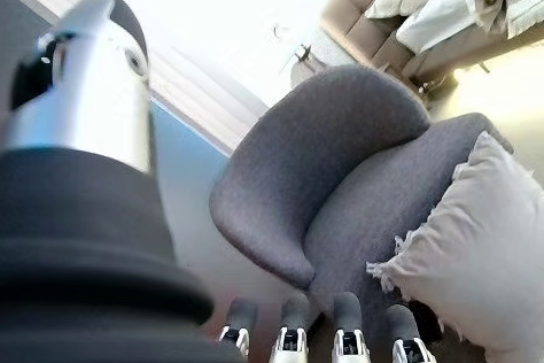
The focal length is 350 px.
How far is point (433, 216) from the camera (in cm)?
80.4
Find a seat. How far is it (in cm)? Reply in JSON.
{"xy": [346, 167], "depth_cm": 139.5}
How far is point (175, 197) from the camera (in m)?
1.465
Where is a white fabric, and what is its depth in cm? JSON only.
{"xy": [500, 260], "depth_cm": 73.8}
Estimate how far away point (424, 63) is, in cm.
215.0
